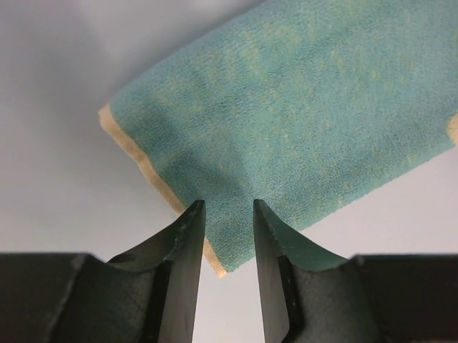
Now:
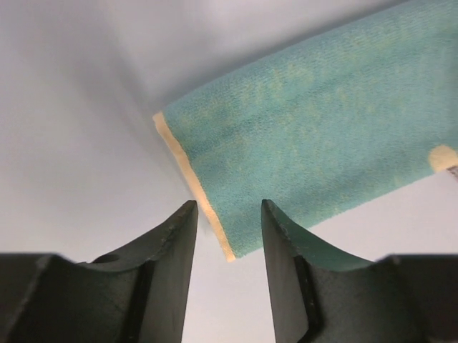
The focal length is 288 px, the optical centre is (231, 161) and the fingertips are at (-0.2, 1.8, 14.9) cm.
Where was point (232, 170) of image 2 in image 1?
[211, 168]
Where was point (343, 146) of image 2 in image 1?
[343, 124]
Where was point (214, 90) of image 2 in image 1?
[170, 66]
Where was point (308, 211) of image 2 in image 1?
[307, 208]
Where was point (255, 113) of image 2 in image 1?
[229, 93]
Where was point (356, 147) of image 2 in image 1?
[359, 124]
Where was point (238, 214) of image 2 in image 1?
[225, 221]
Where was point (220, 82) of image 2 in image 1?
[177, 55]
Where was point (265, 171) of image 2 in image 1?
[251, 165]
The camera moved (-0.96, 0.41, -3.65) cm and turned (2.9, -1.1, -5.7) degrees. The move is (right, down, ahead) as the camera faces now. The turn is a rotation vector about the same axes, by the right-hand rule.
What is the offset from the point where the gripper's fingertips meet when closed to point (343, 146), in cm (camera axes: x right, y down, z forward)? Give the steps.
Same point in image 1: (343, 124)
Lens distortion: small
With the camera's turn undone = (343, 124) rotated by (-2.9, 1.1, 5.7) degrees = (351, 150)
Shift in x = 351 - 343 = 8 px, too small to triangulate
Depth by eye ≈ 18.7 cm
Right of the camera = (x - centre x) × depth / focal length = (343 - 231) × 18.7 / 288 = 7.3 cm
Down from the camera = (y - centre y) × depth / focal length = (146 - 161) × 18.7 / 288 = -1.0 cm
From the fingertips = (right, down, depth) - fingertips = (7.3, -1.0, 18.7) - (-0.2, 1.8, 14.9) = (7.5, -2.8, 3.8) cm
Would the fingertips close on that exact spot? no
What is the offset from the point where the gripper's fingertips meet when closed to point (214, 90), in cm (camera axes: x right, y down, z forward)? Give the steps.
Same point in image 1: (170, 66)
Lens distortion: small
With the camera's turn undone = (170, 66) rotated by (-2.9, 1.1, 5.7) degrees = (185, 77)
Shift in x = 185 - 214 = -29 px
Pixels from centre = 185 - 231 = -46 px
Depth = (focal length × move right - pixels from centre × move ahead) / shift = (288 × (-0.96) - (-46) × (-3.65)) / (-29) = (-276.48 - 167.9) / (-29) = -444.38 / (-29) = 15.3 cm
Right of the camera = (x - centre x) × depth / focal length = (214 - 231) × 15.3 / 288 = -0.9 cm
Down from the camera = (y - centre y) × depth / focal length = (90 - 161) × 15.3 / 288 = -3.8 cm
From the fingertips = (right, down, depth) - fingertips = (-0.9, -3.8, 15.3) - (-0.2, 1.8, 14.9) = (-0.7, -5.6, 0.4) cm
Would the fingertips close on that exact spot? no
